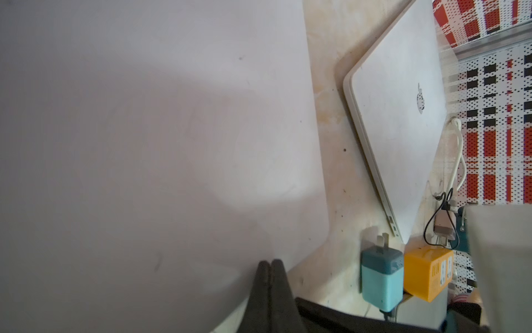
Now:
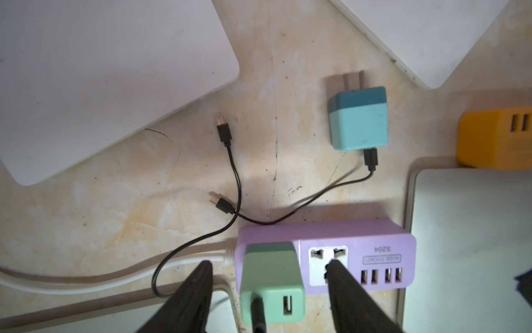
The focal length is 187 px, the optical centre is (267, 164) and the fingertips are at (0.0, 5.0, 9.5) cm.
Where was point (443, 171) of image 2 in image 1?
[405, 303]
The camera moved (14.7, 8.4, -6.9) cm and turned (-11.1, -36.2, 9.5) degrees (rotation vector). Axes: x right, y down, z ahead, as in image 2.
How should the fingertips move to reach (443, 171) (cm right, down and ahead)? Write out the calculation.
In image 1: (405, 303)
Lens distortion: small
Corrected for the turn = (405, 303) rotated by (11.1, 36.2, -9.5) degrees = (821, 342)
Shift in x = 821 - 443 = 378 px
Pixels from centre = 821 - 267 = 554 px
Depth = (focal length * move right - pixels from centre * move ahead) / shift = (187 * 14.7 - 554 * (-6.9)) / 378 = (2748.9 - (-3822.6)) / 378 = 6571.5 / 378 = 17.4 cm
Right of the camera = (x - centre x) * depth / focal length = (443 - 267) * 17.4 / 187 = 16.4 cm
Down from the camera = (y - centre y) * depth / focal length = (171 - 164) * 17.4 / 187 = 0.7 cm
Offset = (right, down, depth) - fingertips = (16.4, 0.7, 17.4) - (0.0, 5.0, 9.5) = (16.4, -4.3, 7.9) cm
Between the fingers? no
